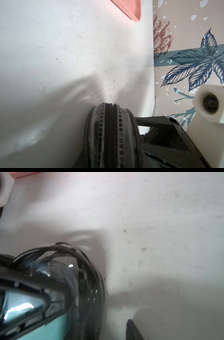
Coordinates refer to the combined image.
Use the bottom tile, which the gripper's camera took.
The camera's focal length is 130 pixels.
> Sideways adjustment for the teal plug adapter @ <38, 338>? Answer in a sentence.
Laterally, the teal plug adapter @ <38, 338> lies away from the gripper tips by 4.4 centimeters to the left.
